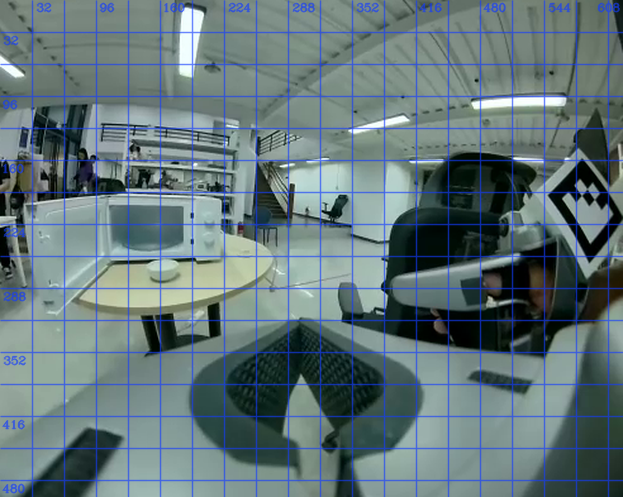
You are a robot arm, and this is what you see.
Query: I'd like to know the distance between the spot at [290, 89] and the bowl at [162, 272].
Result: 3.39 m.
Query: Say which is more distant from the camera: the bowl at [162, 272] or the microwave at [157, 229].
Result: The microwave.
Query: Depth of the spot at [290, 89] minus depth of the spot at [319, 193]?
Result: -3.46 m.
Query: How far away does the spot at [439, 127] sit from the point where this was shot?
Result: 3.10 m.
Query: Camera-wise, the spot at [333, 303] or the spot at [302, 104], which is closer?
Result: The spot at [333, 303].
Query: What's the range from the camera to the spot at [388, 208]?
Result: 5.14 m.
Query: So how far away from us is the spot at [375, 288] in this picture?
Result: 2.45 m.
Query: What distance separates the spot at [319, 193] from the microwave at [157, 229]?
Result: 5.70 m.
